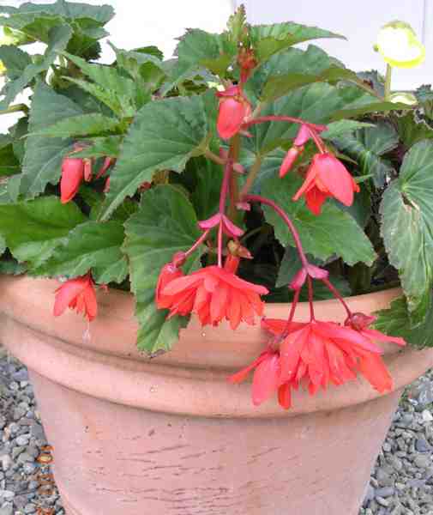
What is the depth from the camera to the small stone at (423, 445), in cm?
123.6
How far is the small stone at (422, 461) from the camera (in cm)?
119.0
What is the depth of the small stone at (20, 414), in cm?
129.5
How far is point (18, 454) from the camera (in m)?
1.188
